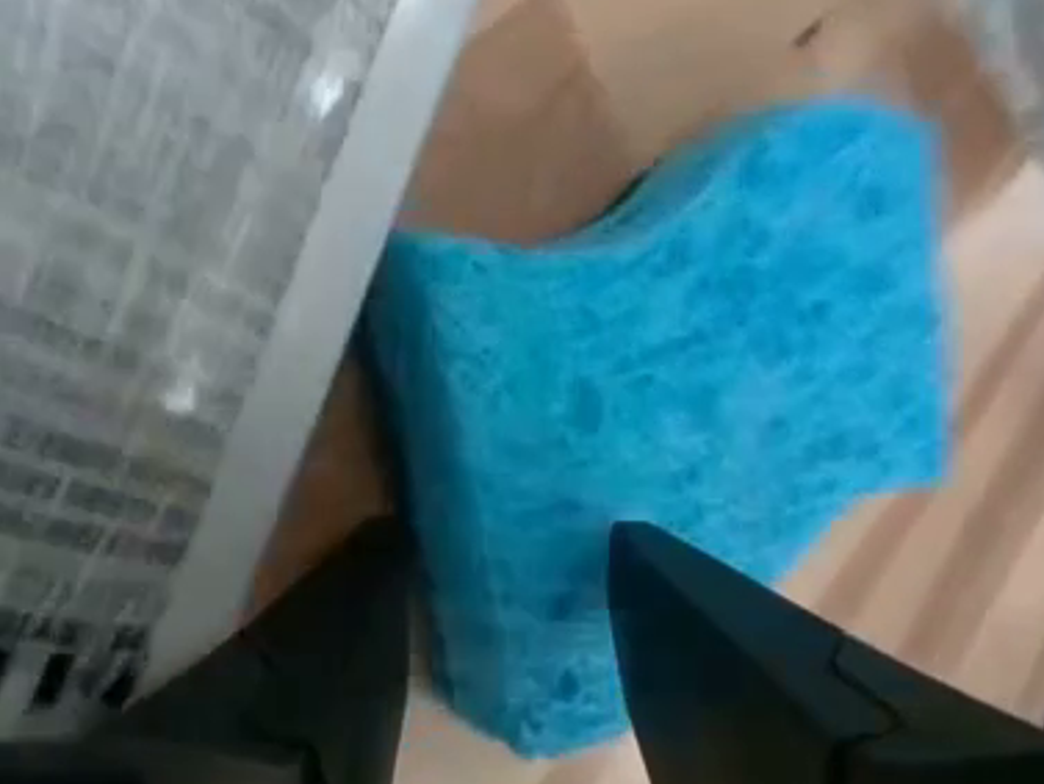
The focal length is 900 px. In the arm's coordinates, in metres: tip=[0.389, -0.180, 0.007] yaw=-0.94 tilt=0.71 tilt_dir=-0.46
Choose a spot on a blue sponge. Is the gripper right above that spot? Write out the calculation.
Blue sponge: at (674, 372)
Spot straight below the gripper: (521, 564)
Error right in the picture ≈ 0.014 m
Error up in the picture ≈ 0.023 m
Picture right, in the arm's axes = (cos(yaw), sin(yaw)) = (cos(-0.94), sin(-0.94)) = (0.590, -0.808)
Picture up, in the arm's axes = (-sin(yaw), cos(yaw)) = (0.808, 0.590)
Move = error right × picture right + error up × picture up = 0.014 × (0.590, -0.808) + 0.023 × (0.808, 0.590) = (0.027, 0.002) m
Goal = tip + move = (0.389, -0.180) + (0.027, 0.002) = (0.416, -0.178) m
Distance to move = √(0.027² + 0.002²) = 0.027 m
Lined up (within 0.02 m)? 0.027 ≥ 0.02, so no
